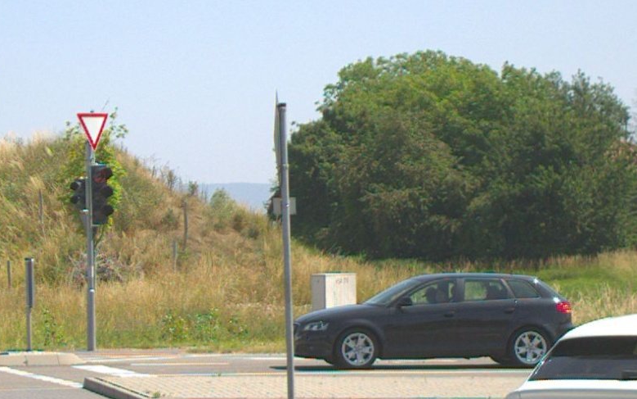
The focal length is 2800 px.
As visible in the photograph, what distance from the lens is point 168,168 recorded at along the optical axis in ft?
249

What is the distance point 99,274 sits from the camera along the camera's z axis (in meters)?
70.3

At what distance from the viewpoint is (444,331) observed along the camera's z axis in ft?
135

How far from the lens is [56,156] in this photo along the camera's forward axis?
254ft

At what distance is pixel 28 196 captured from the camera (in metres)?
75.3

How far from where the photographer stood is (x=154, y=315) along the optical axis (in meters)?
56.9

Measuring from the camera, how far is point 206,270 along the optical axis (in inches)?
2624
